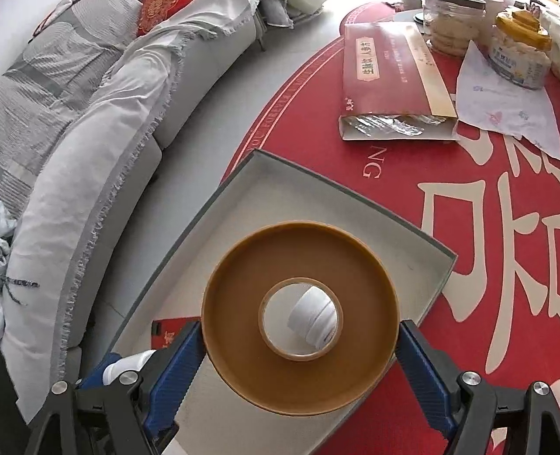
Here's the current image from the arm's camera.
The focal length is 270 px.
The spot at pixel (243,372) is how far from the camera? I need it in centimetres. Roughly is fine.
10 centimetres.
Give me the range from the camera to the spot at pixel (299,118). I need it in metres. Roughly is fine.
0.31 metres.
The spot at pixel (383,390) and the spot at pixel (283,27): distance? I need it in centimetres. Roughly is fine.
160 centimetres.
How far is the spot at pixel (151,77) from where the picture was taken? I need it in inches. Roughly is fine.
29 inches.
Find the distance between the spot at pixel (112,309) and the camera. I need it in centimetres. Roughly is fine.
89 centimetres.
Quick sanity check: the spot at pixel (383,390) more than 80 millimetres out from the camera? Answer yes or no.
Yes.
